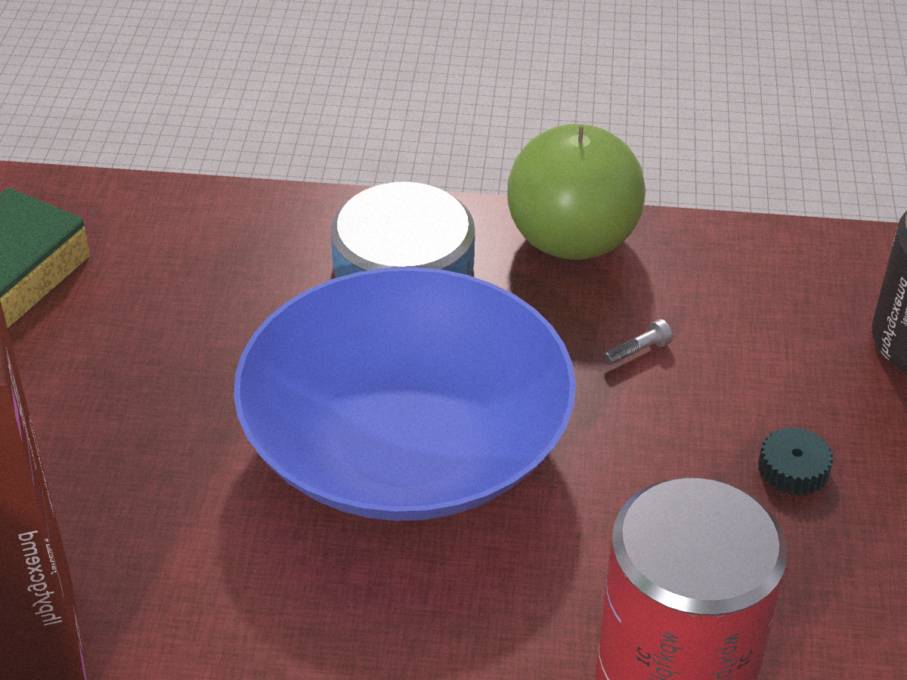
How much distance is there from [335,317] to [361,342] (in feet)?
0.068

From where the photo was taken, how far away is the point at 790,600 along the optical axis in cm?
78.9

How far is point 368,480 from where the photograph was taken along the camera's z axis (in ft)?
2.746

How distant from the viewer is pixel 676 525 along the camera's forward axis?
2.235 feet

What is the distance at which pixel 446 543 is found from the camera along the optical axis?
2.667ft

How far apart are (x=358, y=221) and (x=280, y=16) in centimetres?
189.4

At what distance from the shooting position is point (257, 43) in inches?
106.10

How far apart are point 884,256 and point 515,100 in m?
1.652

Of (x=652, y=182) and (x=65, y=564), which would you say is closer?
(x=65, y=564)

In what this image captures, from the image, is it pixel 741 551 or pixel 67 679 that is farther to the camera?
pixel 67 679

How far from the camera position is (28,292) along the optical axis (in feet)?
3.037

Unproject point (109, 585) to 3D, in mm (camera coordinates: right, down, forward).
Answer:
(-170, 122, 792)

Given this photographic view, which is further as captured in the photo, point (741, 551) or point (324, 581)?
point (324, 581)

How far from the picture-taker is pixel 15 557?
0.667m

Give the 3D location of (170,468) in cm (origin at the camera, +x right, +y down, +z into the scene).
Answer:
(-15.0, 6.8, 84.8)

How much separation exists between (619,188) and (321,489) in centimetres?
25.4

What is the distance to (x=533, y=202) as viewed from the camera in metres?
0.928
